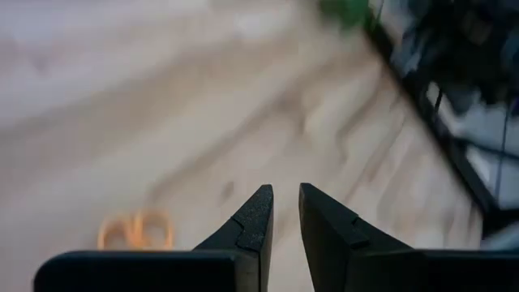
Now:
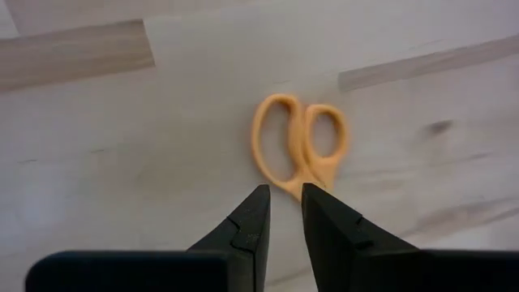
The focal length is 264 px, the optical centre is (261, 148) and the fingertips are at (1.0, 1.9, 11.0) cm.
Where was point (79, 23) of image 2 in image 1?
out of view
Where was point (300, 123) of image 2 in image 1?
[133, 232]
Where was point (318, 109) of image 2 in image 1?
[142, 216]
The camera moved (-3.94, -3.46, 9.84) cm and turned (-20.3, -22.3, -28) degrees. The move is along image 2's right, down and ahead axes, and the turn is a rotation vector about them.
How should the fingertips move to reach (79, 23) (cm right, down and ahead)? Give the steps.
In image 1: out of view, so can't triangulate
Estimated depth ≈ 11.9 cm
Right of the camera ≈ -8.3 cm
Down from the camera ≈ -5.8 cm
From the fingertips = (right, down, depth) - fingertips = (-8.3, -5.8, 11.9) - (1.0, 1.9, 11.0) = (-9.3, -7.7, 0.9) cm
Between the fingers? no
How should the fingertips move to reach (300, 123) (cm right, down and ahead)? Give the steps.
In image 1: (133, 232)
Lens distortion: small
With the camera's turn undone = (133, 232) rotated by (20.3, 22.3, 28) degrees = (243, 97)
Disparity in x = 243 - 300 = -57 px
Pixels from centre = 243 - 261 = -18 px
Depth = (focal length · move right - pixels from centre · move ahead) / disparity = (264 · (-3.94) - (-18) · 9.84) / (-57) = (-1040.16 - (-177.12)) / (-57) = -863.04 / (-57) = 15.1 cm
Right of the camera = (x - centre x) · depth / focal length = (300 - 261) · 15.1 / 264 = 2.2 cm
Down from the camera = (y - centre y) · depth / focal length = (123 - 148) · 15.1 / 264 = -1.4 cm
From the fingertips = (right, down, depth) - fingertips = (2.2, -1.4, 15.1) - (1.0, 1.9, 11.0) = (1.2, -3.3, 4.1) cm
Between the fingers? no
